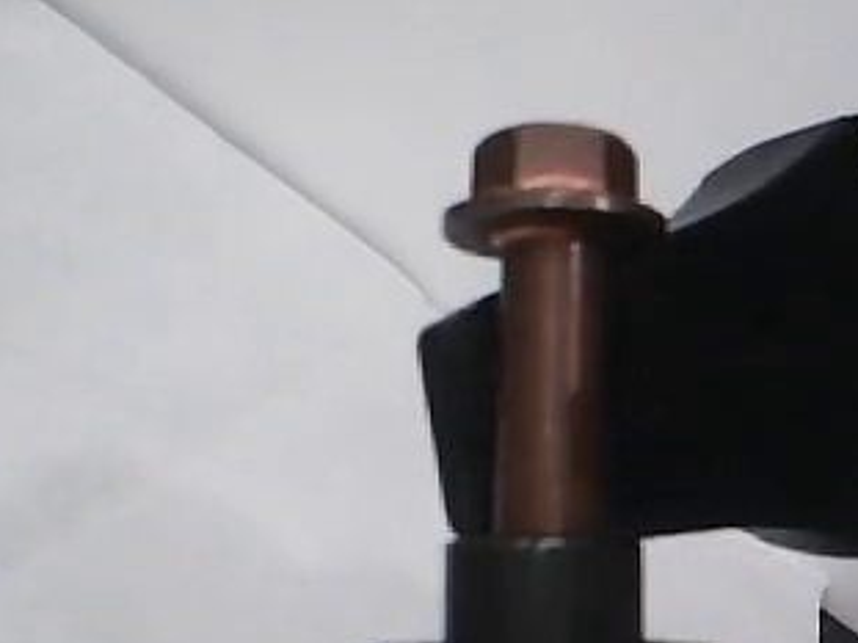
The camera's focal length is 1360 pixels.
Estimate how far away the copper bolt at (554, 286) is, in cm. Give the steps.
True size ≈ 3.5 cm
Edge pixels: (554, 125), (554, 536)
Size in the image = 536 - 125 = 411 px
Depth = focal length · true size / size in the image = 1360 · 3.5 / 411 = 11.6 cm
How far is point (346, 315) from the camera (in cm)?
69.6
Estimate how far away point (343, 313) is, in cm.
69.7
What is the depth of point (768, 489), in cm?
16.8
